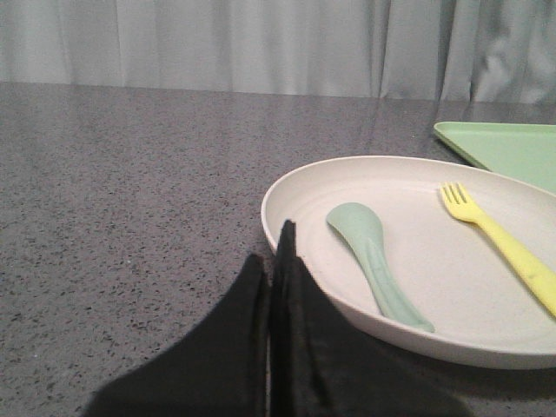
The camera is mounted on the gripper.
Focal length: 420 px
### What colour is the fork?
The fork is yellow.

### Would you say the spot at 279,211 sits under 0.6 metres away from the camera? Format: JSON
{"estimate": true}

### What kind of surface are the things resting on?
A dark grey speckled countertop

### The small grey-green spoon @ 378,261 nearer to the lens than the spot at 148,314? Format: JSON
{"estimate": false}

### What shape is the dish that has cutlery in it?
Round with a raised rim

